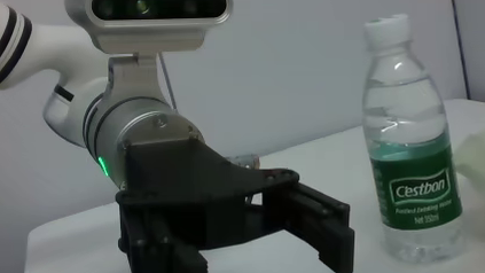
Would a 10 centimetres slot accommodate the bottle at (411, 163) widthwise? Yes.
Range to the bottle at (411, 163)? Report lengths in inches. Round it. Roughly 19 inches.
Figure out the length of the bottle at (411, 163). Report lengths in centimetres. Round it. Roughly 18 centimetres.
